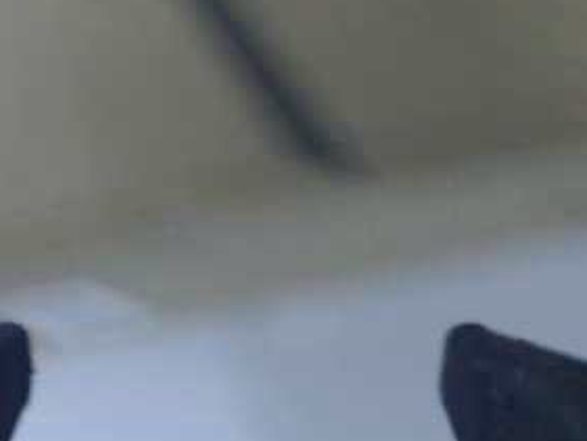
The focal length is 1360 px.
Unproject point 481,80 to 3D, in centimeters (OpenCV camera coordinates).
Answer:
(3.4, -2.5, 25.1)

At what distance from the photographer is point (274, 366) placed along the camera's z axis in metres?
0.34

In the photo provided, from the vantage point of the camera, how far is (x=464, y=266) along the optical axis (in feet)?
1.11

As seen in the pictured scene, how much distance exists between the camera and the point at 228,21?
24.1 centimetres

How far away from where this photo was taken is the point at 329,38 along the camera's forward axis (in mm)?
244

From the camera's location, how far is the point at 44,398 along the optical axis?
1.098 feet

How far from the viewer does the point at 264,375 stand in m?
0.34

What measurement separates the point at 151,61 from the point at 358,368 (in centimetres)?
12.7

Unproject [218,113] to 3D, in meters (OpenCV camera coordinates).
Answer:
(-0.013, -0.019, 0.243)

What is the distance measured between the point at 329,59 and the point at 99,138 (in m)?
0.04

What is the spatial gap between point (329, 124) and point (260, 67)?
16 millimetres

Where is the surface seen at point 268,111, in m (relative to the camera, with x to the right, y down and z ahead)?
(-0.005, -0.019, 0.244)

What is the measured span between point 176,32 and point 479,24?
55 millimetres

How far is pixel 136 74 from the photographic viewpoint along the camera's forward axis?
0.24m

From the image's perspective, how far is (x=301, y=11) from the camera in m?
0.24

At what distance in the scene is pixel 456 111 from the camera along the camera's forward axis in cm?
25.0
